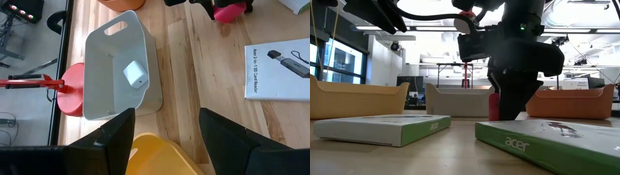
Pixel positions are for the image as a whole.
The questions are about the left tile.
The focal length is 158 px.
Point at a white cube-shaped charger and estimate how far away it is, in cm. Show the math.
Position in the image: (134, 74)
Opposite edges: (129, 64), (142, 85)
Size in pixels = √((142 - 129)² + (85 - 64)²) = 25 px
Actual size ≈ 5.3 cm
Distance = focal length · actual size / size in pixels = 158 · 5.3 / 25 = 33.5 cm
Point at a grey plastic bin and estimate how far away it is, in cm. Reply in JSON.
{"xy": [96, 57], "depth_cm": 36.3}
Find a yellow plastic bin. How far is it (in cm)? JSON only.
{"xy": [155, 155], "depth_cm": 28.4}
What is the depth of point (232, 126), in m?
0.076
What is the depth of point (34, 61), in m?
2.844
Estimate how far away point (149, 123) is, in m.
0.315
